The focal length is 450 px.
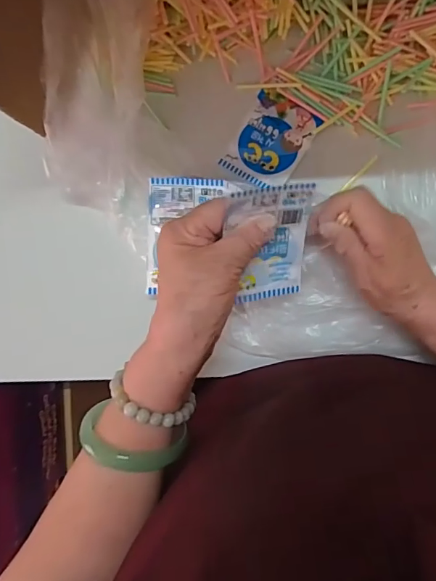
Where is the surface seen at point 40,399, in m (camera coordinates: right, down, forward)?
(-0.230, 0.139, 0.645)

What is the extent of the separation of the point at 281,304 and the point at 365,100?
0.201 meters

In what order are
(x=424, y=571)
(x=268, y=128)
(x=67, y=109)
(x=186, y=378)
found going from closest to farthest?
(x=424, y=571)
(x=186, y=378)
(x=67, y=109)
(x=268, y=128)

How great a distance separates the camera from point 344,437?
10.88 inches

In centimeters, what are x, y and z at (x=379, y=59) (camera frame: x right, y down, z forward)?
(14.5, -20.7, 36.5)

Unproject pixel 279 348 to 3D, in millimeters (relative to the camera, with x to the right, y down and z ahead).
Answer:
(57, 50, 408)

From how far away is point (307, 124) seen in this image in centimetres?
38.9

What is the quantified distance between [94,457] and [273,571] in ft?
0.528

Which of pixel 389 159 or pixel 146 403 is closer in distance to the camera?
pixel 146 403

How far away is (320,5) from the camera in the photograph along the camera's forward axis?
36.4 cm

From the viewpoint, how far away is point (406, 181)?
0.377m

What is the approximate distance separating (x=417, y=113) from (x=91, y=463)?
1.268 ft

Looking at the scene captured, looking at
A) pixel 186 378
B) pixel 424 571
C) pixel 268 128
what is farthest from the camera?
pixel 268 128

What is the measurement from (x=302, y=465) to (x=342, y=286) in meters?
0.177

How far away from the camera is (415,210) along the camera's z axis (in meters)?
0.377

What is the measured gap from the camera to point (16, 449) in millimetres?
574

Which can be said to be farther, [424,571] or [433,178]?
[433,178]

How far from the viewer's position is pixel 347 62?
0.377m

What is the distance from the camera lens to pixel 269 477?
26.1 cm

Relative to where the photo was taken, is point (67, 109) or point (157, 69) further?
point (157, 69)

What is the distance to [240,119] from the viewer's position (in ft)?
1.322

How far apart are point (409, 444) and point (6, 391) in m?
0.461

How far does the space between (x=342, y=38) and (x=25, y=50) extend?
0.261 metres
